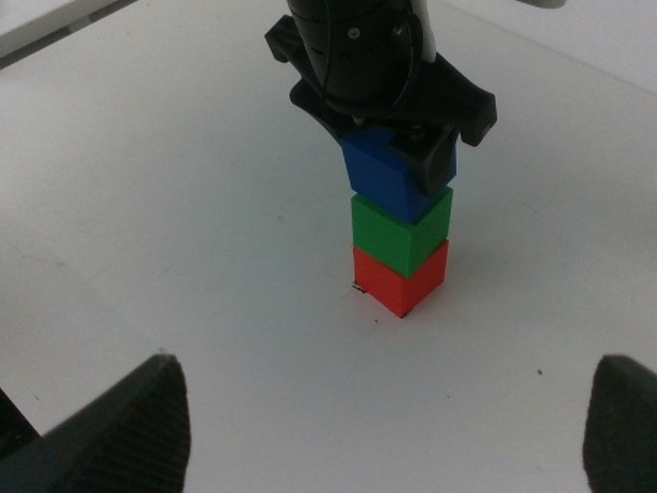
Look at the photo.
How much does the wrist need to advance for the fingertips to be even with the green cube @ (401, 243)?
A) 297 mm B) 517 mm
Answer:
A)
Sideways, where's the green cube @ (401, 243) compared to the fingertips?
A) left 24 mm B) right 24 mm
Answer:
B)
